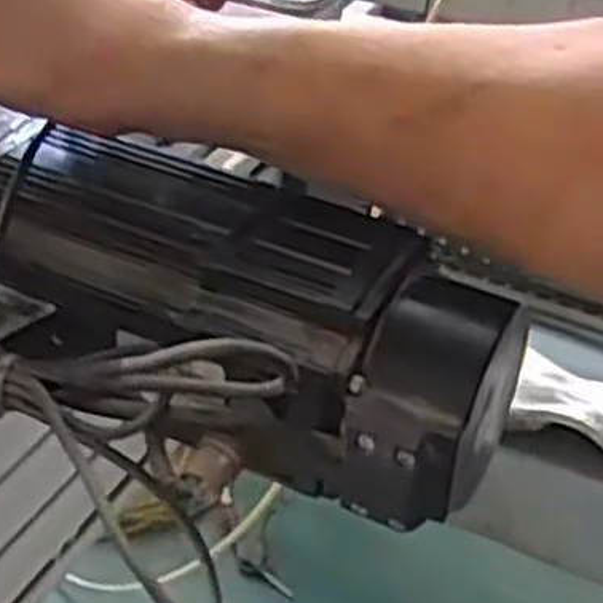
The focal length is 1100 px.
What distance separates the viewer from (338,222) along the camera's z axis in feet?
1.181

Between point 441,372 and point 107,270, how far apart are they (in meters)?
0.111

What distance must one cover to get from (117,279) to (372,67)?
0.105 m

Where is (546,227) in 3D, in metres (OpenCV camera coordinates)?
(0.076, -0.023, 0.338)

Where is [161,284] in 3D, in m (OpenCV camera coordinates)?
(-0.044, -0.006, 0.348)

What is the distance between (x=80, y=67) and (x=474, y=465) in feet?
0.570

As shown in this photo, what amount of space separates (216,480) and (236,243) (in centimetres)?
7.6

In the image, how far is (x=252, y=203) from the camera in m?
0.367

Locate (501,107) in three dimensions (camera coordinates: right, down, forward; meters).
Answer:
(0.060, -0.058, 0.325)

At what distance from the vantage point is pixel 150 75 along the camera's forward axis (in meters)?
0.336

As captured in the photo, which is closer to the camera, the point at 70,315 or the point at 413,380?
the point at 413,380

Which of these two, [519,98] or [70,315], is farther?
[70,315]

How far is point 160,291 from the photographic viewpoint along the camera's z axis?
348 millimetres

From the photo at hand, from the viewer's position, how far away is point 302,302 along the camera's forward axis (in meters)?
0.330

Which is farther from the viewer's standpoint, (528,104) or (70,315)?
(70,315)

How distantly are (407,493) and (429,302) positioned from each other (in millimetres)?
61

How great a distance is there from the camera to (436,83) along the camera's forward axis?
32.7 centimetres

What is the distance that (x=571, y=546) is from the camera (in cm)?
69.5

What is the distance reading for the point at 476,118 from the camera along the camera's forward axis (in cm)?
32.7

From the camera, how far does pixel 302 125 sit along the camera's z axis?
1.116ft
